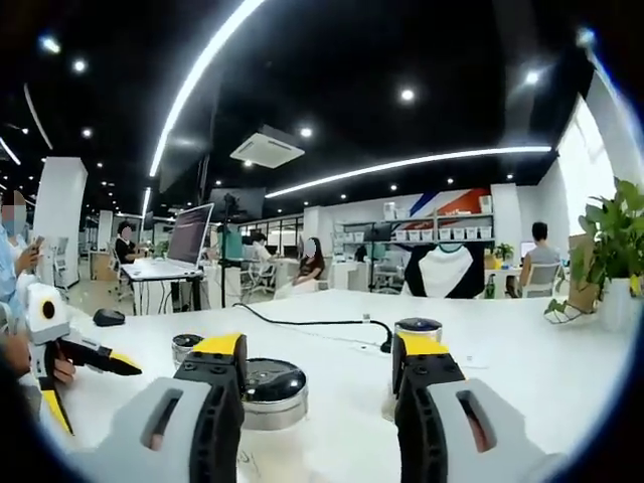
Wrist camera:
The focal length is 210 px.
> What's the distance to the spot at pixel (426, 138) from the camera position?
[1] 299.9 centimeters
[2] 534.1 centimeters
1
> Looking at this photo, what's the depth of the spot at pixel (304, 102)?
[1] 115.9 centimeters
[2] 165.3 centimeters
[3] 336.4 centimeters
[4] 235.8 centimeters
4
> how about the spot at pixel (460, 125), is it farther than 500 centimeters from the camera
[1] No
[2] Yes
1
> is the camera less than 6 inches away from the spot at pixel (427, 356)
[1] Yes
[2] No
1
